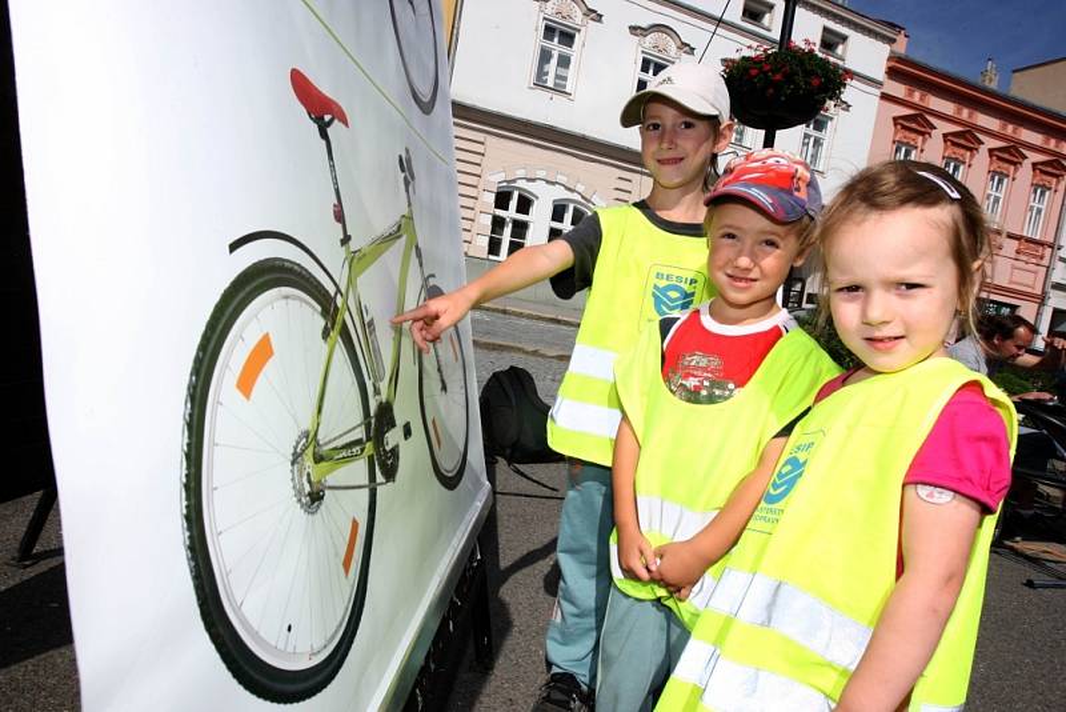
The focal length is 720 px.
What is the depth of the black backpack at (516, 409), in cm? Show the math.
Edge pixels: (518, 366), (518, 464)
Actual span ≈ 34.3 cm
Span in pixels = 464 - 366 = 98 px
Distance = focal length × actual span / span in pixels = 720 × 34.3 / 98 = 252.0 cm
